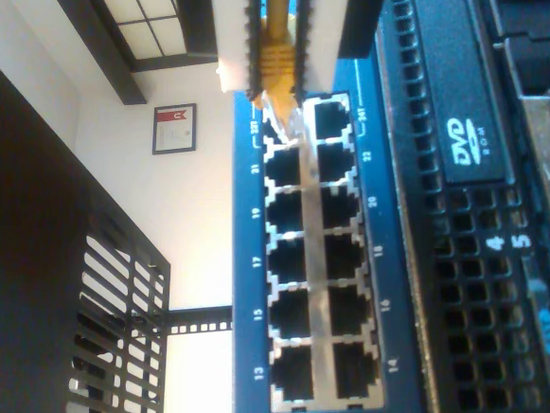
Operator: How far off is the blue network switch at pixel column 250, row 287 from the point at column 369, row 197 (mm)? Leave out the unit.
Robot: 39
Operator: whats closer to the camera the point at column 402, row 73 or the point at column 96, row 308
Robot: point at column 402, row 73
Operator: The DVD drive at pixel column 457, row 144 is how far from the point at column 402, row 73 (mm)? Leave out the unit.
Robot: 26
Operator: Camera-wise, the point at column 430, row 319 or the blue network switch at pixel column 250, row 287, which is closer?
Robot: point at column 430, row 319
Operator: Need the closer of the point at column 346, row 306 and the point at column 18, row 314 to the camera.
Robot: point at column 346, row 306
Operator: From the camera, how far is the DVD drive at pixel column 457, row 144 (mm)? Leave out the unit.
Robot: 144
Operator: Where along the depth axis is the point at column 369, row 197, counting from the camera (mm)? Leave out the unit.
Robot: 153
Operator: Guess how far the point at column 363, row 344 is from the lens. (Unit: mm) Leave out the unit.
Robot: 138
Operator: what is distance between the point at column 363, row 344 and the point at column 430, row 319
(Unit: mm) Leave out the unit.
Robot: 19
